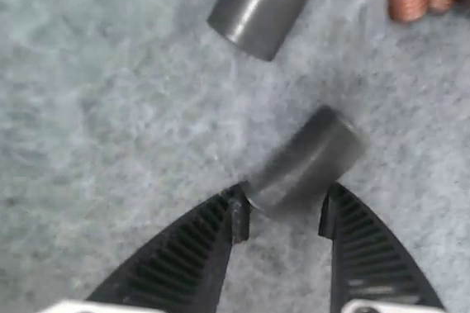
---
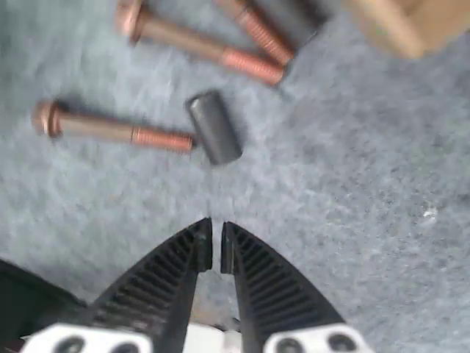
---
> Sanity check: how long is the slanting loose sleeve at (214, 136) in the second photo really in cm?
Probably 3.7 centimetres.
